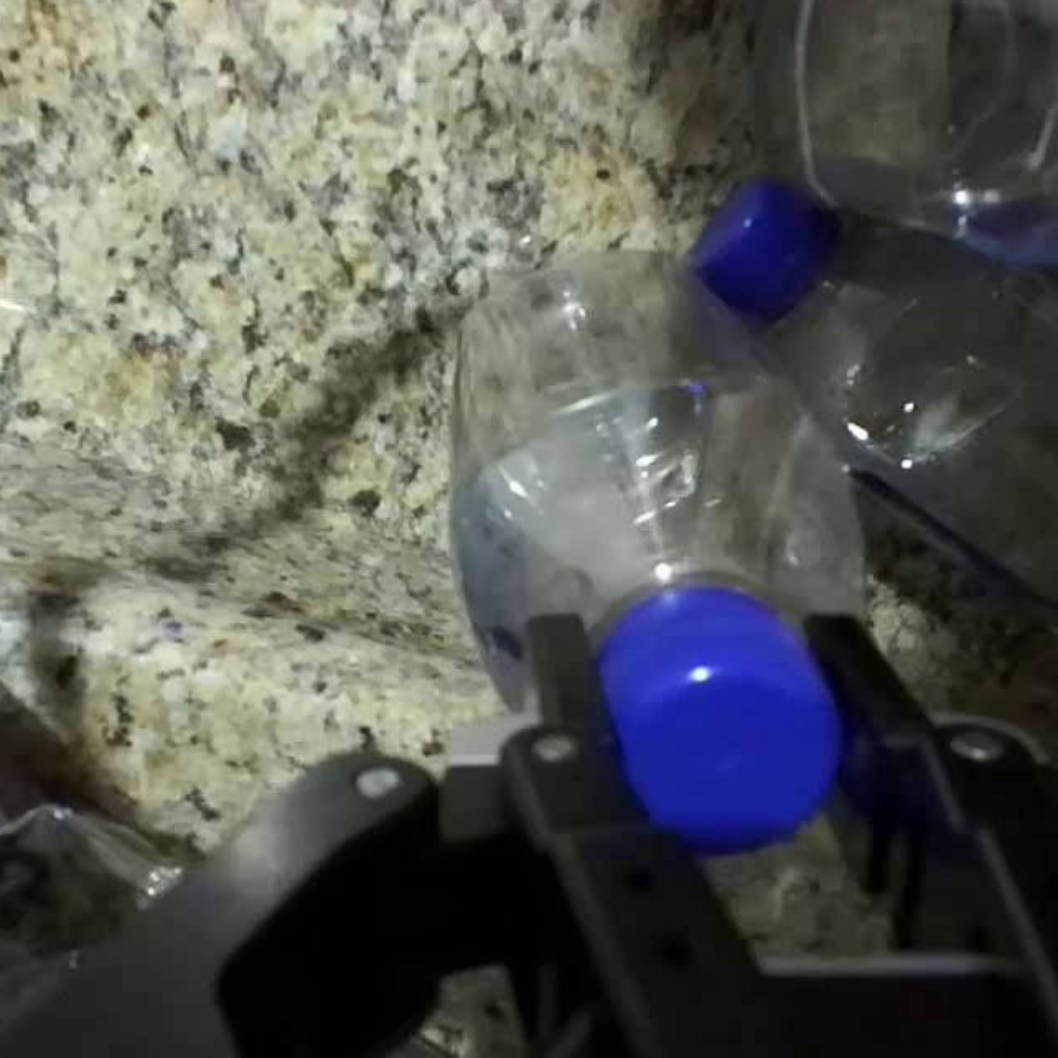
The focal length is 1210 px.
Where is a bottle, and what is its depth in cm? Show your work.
Position in the image: (650, 506)
Edge pixels: (462, 594), (853, 516)
Span in pixels = sqrt((853 - 462)^2 + (594 - 516)^2) = 399 px
Actual span ≈ 6.0 cm
Distance from the camera = focal length * actual span / span in pixels = 1210 * 6.0 / 399 = 18.2 cm
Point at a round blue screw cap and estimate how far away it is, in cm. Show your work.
Position in the image: (722, 704)
Edge pixels: (680, 588), (765, 843)
Span in pixels = sqrt((765 - 680)^2 + (843 - 588)^2) = 269 px
Actual span ≈ 3.3 cm
Distance from the camera = focal length * actual span / span in pixels = 1210 * 3.3 / 269 = 14.8 cm
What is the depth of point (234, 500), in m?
0.335
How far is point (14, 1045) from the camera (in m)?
0.086
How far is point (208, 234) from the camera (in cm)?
31.7
